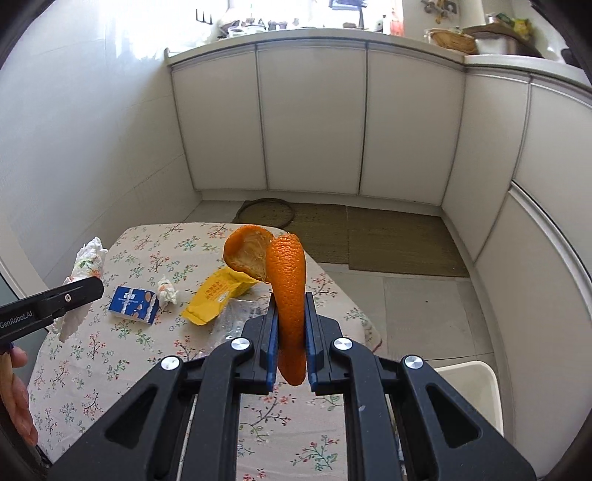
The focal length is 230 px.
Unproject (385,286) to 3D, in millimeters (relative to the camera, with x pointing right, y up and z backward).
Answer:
(300, -132, -680)

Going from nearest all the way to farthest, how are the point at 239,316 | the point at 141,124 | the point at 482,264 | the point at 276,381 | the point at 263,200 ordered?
1. the point at 276,381
2. the point at 239,316
3. the point at 482,264
4. the point at 141,124
5. the point at 263,200

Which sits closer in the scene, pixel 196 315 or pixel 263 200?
pixel 196 315

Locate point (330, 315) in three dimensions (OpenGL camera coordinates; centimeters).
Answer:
(5.8, -10.5, -32.7)

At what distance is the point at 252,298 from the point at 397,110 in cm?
80.7

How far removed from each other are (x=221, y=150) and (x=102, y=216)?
578 mm

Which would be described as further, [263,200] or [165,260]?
[263,200]

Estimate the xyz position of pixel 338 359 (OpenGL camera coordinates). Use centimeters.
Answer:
(1.7, -4.1, -7.4)

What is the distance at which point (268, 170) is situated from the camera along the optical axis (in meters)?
0.951

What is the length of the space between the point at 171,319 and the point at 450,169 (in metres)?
1.073

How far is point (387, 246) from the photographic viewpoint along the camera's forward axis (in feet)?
2.684

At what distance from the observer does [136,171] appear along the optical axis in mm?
673

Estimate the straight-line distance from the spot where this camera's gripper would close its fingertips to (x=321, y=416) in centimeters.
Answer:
18.4

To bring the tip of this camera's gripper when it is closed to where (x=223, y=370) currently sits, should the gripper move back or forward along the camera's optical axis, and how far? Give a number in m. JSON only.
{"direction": "back", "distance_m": 0.065}

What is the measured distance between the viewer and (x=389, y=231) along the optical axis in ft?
2.891

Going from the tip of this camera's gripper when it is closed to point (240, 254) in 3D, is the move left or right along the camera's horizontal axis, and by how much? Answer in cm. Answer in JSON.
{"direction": "left", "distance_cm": 3.3}

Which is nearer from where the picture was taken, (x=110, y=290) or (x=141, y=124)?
(x=110, y=290)

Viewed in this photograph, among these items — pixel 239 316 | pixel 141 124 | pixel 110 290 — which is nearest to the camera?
pixel 239 316

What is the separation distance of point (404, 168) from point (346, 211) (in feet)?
1.065

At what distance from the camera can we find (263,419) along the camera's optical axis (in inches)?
8.24

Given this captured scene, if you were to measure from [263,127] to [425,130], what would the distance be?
0.644m

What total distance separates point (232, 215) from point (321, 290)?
75.4 cm

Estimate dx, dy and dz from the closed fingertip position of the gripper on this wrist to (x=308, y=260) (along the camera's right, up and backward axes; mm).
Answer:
(31, 7, -302)

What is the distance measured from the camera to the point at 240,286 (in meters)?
0.340

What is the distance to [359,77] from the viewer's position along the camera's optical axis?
0.626 meters

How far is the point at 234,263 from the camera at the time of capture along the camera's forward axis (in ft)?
0.473

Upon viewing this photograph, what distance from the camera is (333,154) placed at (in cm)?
84.8
